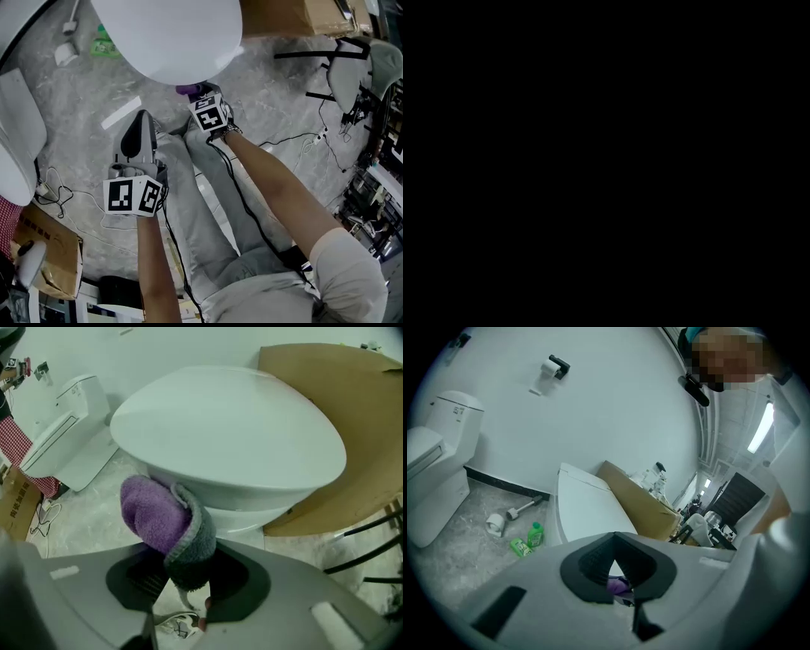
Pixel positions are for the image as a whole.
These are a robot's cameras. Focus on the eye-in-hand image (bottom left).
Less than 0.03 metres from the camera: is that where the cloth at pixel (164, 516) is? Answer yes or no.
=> no
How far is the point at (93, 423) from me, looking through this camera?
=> roughly 0.507 metres
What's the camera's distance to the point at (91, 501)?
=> roughly 0.543 metres
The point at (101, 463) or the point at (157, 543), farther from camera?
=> the point at (101, 463)
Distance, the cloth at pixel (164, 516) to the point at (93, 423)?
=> roughly 0.942 metres
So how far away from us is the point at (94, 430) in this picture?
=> roughly 0.547 metres
